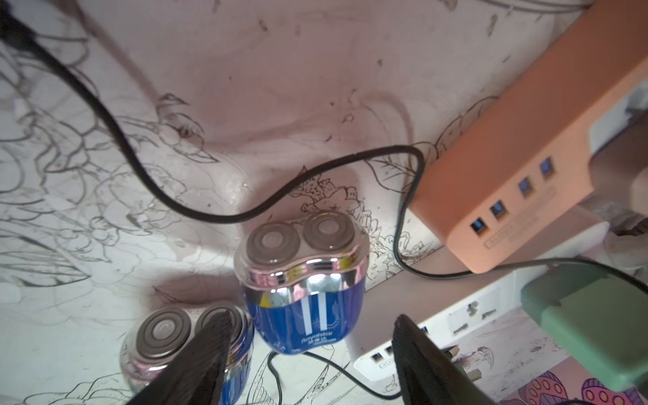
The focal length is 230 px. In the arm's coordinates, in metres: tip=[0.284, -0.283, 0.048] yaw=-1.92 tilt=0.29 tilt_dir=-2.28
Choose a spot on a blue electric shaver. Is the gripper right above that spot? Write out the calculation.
Blue electric shaver: at (301, 298)
Where the gripper would land: (310, 316)
Offset right in the image: about -0.004 m
Offset up in the image: about 0.013 m
Image right, in the arm's axes = (cos(yaw), sin(yaw)) = (cos(-1.92), sin(-1.92)) = (-0.342, -0.940)
Image up, in the arm's axes = (-sin(yaw), cos(yaw)) = (0.940, -0.342)
Move = offset right * image right + offset up * image up = -0.004 * (-0.342, -0.940) + 0.013 * (0.940, -0.342) = (0.014, -0.001) m
Target = tip + move = (0.284, -0.283) + (0.014, -0.001) = (0.298, -0.284) m
Length of the move = sqrt(0.014^2 + (-0.001)^2) = 0.014 m
Lined up (within 0.02 m)? 0.014 < 0.02, so yes
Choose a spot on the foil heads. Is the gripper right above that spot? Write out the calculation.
Foil heads: at (273, 245)
Where the gripper would land: (310, 316)
Offset right in the image: about -0.012 m
Offset up in the image: about 0.032 m
Image right, in the arm's axes = (cos(yaw), sin(yaw)) = (cos(-1.92), sin(-1.92)) = (-0.342, -0.940)
Image up, in the arm's axes = (-sin(yaw), cos(yaw)) = (0.940, -0.342)
Move = offset right * image right + offset up * image up = -0.012 * (-0.342, -0.940) + 0.032 * (0.940, -0.342) = (0.034, 0.000) m
Target = tip + move = (0.284, -0.283) + (0.034, 0.000) = (0.318, -0.283) m
Length of the move = sqrt(0.034^2 + 0.000^2) = 0.034 m
Lined up (within 0.02 m)? 0.034 >= 0.02, so no
